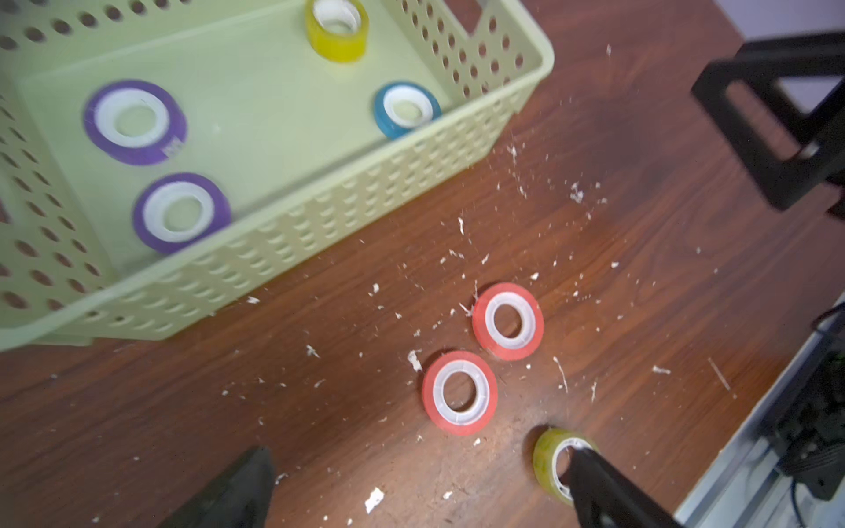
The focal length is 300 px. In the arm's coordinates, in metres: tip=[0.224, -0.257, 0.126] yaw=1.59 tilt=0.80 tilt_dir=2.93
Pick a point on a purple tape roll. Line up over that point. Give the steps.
Purple tape roll: at (145, 149)
Where the gripper would land: (386, 414)
Offset right in the picture ≈ -0.166 m
Offset up in the picture ≈ 0.157 m
Picture right, in the arm's axes = (cos(yaw), sin(yaw)) = (cos(1.59), sin(1.59)) = (-0.019, 1.000)
Picture up, in the arm's axes = (-sin(yaw), cos(yaw)) = (-1.000, -0.019)
Move = offset right * picture right + offset up * picture up = -0.166 * (-0.019, 1.000) + 0.157 * (-1.000, -0.019) = (-0.154, -0.169) m
New position = tip + move = (0.224, -0.257) + (-0.154, -0.169) = (0.070, -0.426) m
Distance to move = sqrt((-0.154)^2 + (-0.169)^2) = 0.229 m
Lined up before the move (within 0.02 m)? 0.229 >= 0.02, so no
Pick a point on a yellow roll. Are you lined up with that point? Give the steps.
Yellow roll: at (341, 48)
Where the gripper would land: (386, 414)
Offset right in the picture ≈ -0.048 m
Offset up in the picture ≈ 0.266 m
Picture right, in the arm's axes = (cos(yaw), sin(yaw)) = (cos(1.59), sin(1.59)) = (-0.019, 1.000)
Picture up, in the arm's axes = (-sin(yaw), cos(yaw)) = (-1.000, -0.019)
Move = offset right * picture right + offset up * picture up = -0.048 * (-0.019, 1.000) + 0.266 * (-1.000, -0.019) = (-0.265, -0.053) m
New position = tip + move = (0.224, -0.257) + (-0.265, -0.053) = (-0.041, -0.310) m
Distance to move = sqrt((-0.265)^2 + (-0.053)^2) = 0.270 m
Lined up (within 0.02 m)? 0.270 >= 0.02, so no
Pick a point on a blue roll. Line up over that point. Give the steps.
Blue roll: at (397, 92)
Where the gripper would land: (386, 414)
Offset right in the picture ≈ 0.001 m
Offset up in the picture ≈ 0.236 m
Picture right, in the arm's axes = (cos(yaw), sin(yaw)) = (cos(1.59), sin(1.59)) = (-0.019, 1.000)
Picture up, in the arm's axes = (-sin(yaw), cos(yaw)) = (-1.000, -0.019)
Move = offset right * picture right + offset up * picture up = 0.001 * (-0.019, 1.000) + 0.236 * (-1.000, -0.019) = (-0.236, -0.003) m
New position = tip + move = (0.224, -0.257) + (-0.236, -0.003) = (-0.012, -0.260) m
Distance to move = sqrt((-0.236)^2 + (-0.003)^2) = 0.236 m
Lined up before the move (within 0.02 m)? 0.236 >= 0.02, so no
